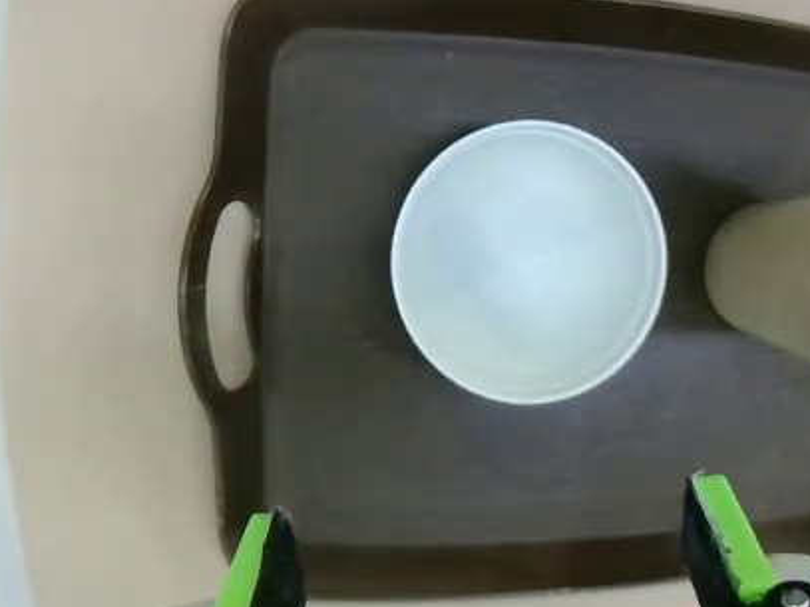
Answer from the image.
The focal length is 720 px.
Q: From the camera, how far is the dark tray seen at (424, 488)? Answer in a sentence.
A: By my estimate, the dark tray seen at (424, 488) is 0.345 m from the camera.
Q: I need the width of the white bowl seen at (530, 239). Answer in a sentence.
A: Edge to edge, the white bowl seen at (530, 239) spans 0.132 m.
